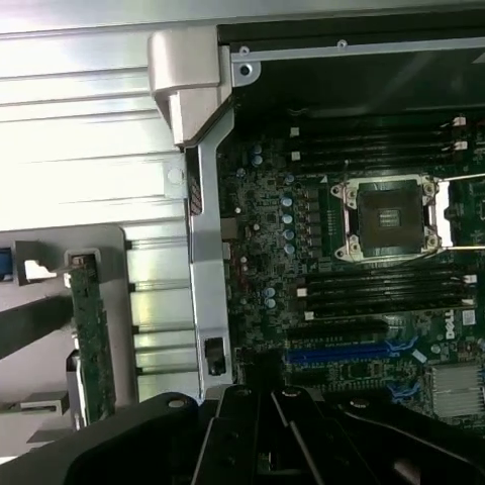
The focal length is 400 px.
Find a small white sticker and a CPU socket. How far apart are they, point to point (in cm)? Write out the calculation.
Small white sticker: at (469, 318), depth ≈ 35.6 cm
CPU socket: at (388, 209), depth ≈ 35.0 cm
Gap across the image ≈ 12.4 cm
Depth gap = 35.6 − 35.0 = 0.6 cm
Distance = √(gap across the image² + depth gap²) = √(12.4² + 0.6²) = 12.4 cm
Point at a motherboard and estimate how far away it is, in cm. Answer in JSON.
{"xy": [385, 241], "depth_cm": 35.1}
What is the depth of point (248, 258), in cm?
34.8
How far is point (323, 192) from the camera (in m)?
0.35
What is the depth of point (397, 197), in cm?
35.0
